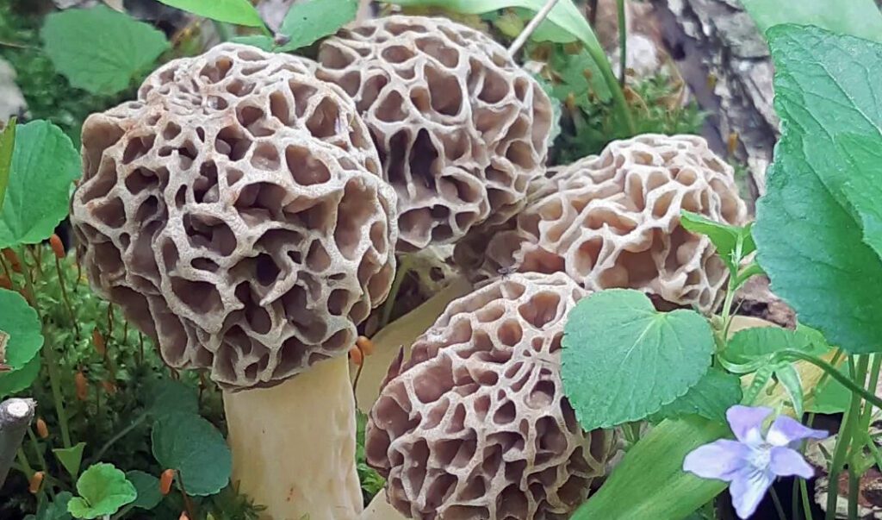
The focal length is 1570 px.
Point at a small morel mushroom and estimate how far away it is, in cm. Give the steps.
Pixel: (621, 222)
Edges: (456, 248), (742, 203)
Apparent size = √((742 − 456)² + (248 − 203)²) = 290 px
True size ≈ 6.2 cm
Distance from the camera = focal length × true size ÷ apparent size = 1570 × 6.2 ÷ 290 = 33.6 cm
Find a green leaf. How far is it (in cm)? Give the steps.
Pixel: (630, 358)
Edges: (563, 377), (711, 333)
Apparent size = √((711 − 563)² + (377 − 333)²) = 154 px
True size ≈ 2.5 cm
Distance from the camera = focal length × true size ÷ apparent size = 1570 × 2.5 ÷ 154 = 25.5 cm
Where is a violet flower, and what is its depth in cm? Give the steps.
Pixel: (754, 455)
Edges: (685, 470), (822, 431)
Apparent size = √((822 − 685)² + (470 − 431)²) = 142 px
True size ≈ 2.0 cm
Distance from the camera = focal length × true size ÷ apparent size = 1570 × 2.0 ÷ 142 = 22.1 cm
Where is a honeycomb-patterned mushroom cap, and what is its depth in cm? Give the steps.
Pixel: (238, 214)
Edges: (153, 73), (320, 360)
Apparent size = √((320 − 153)² + (360 − 73)²) = 332 px
True size ≈ 6.0 cm
Distance from the camera = focal length × true size ÷ apparent size = 1570 × 6.0 ÷ 332 = 28.4 cm
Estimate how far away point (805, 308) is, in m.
0.23
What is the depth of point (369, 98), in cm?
31.9
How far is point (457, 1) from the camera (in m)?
0.35
